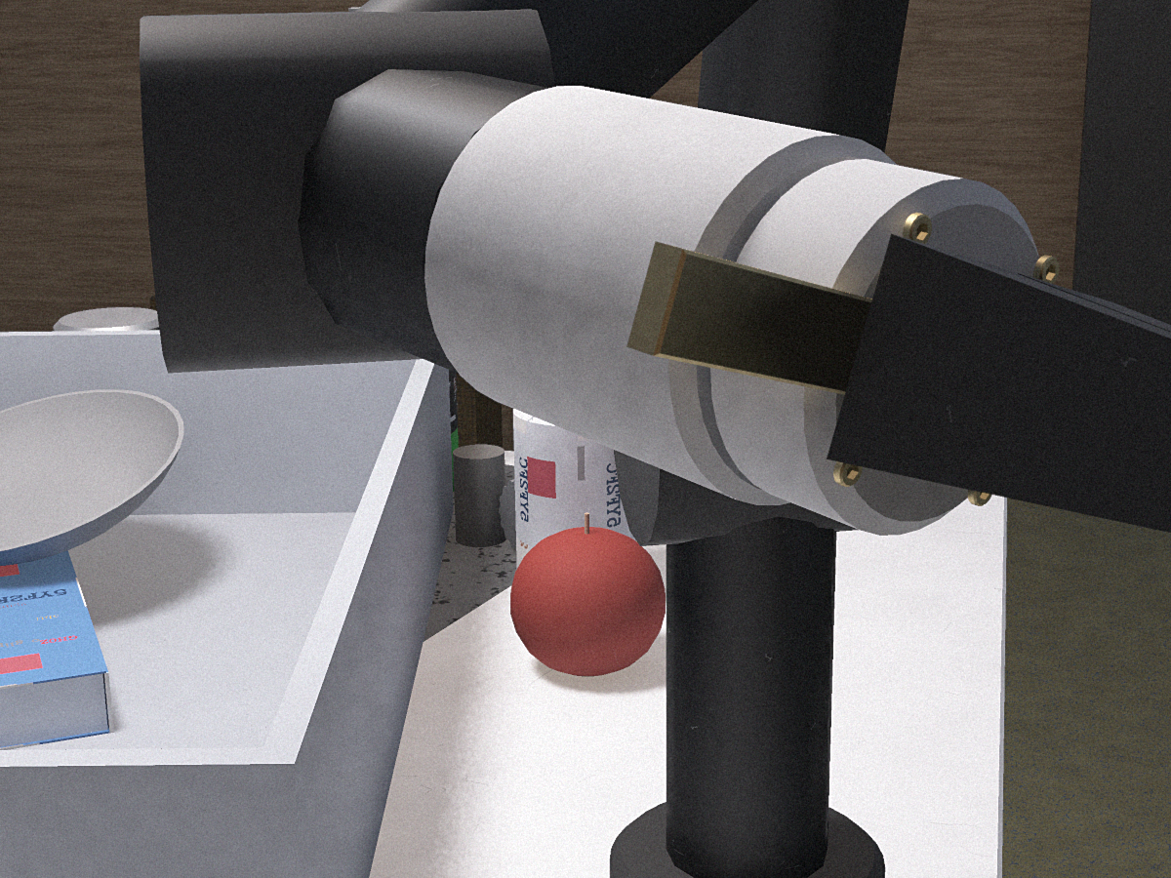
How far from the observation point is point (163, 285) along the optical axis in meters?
0.355

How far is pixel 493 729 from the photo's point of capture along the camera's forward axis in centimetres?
83.1

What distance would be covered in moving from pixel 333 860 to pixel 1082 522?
2.988 meters

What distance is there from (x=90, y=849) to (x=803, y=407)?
0.359m

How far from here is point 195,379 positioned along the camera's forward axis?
1.107 meters

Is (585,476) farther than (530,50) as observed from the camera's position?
Yes

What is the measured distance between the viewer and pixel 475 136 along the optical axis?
0.319 m

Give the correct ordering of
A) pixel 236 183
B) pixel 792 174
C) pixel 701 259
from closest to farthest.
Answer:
pixel 701 259 → pixel 792 174 → pixel 236 183

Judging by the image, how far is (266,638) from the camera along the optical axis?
3.057 feet

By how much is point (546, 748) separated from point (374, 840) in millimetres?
115

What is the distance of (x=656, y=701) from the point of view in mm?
858

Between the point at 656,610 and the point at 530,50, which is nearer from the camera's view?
the point at 530,50

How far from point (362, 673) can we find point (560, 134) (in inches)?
16.41

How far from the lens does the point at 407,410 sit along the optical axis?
3.015 feet

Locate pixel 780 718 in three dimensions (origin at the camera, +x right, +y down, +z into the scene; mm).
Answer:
(66, 95, 606)

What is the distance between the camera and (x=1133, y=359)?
225mm

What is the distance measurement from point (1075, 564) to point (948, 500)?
3029 mm

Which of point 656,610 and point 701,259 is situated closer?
point 701,259

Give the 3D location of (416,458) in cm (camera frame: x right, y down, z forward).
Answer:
(-8.6, 1.0, 90.6)

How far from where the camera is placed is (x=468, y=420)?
99.31 inches

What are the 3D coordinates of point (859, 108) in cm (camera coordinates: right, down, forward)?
(7.9, -9.5, 51.4)

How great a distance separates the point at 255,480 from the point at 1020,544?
2397 millimetres

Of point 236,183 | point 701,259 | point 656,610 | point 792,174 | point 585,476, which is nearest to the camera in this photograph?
point 701,259
